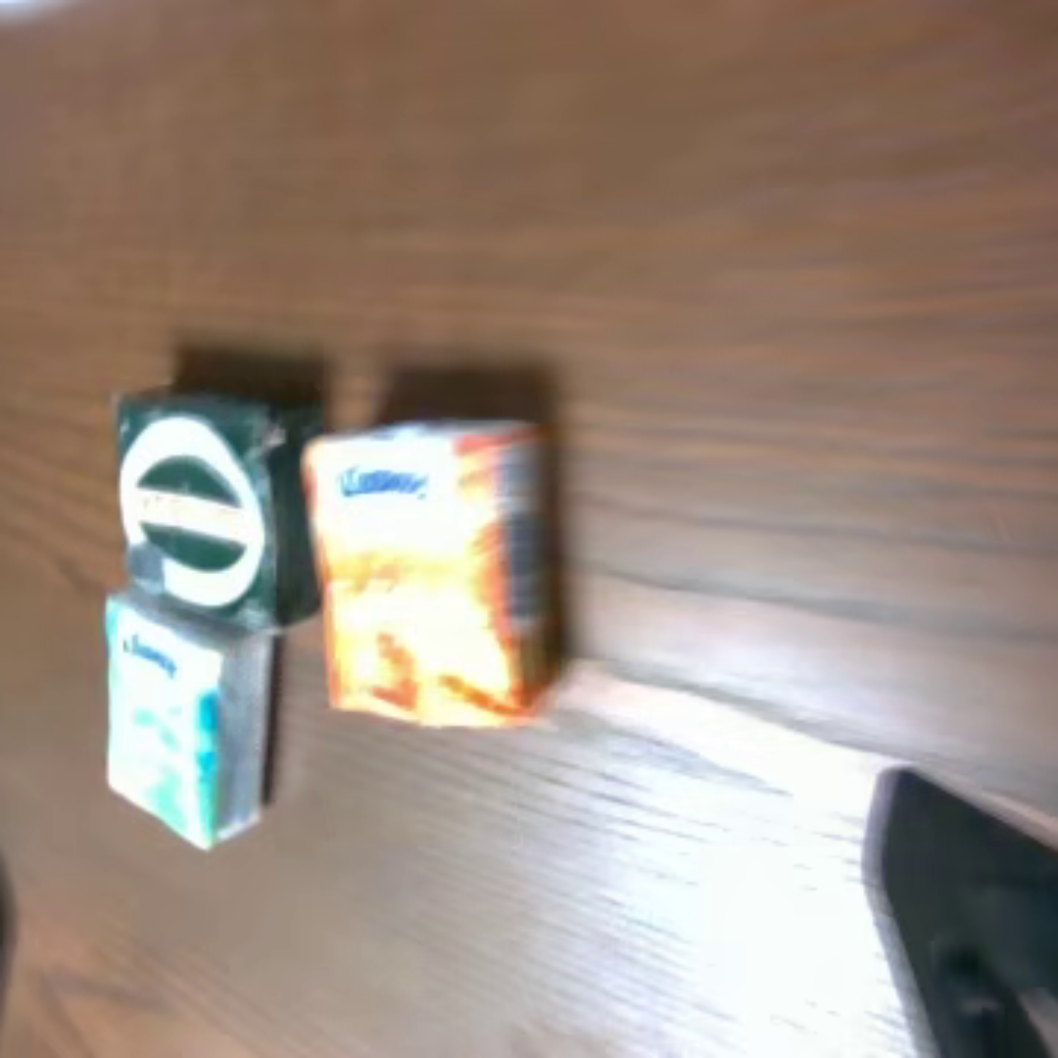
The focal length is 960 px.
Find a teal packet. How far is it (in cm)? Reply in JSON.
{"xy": [192, 665], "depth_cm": 28.8}
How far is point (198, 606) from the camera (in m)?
0.288
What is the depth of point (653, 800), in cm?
24.2
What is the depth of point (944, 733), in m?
0.198
